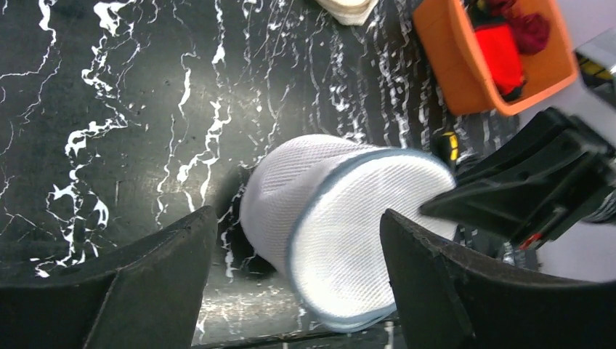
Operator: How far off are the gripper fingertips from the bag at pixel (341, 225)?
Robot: 10.1 centimetres.
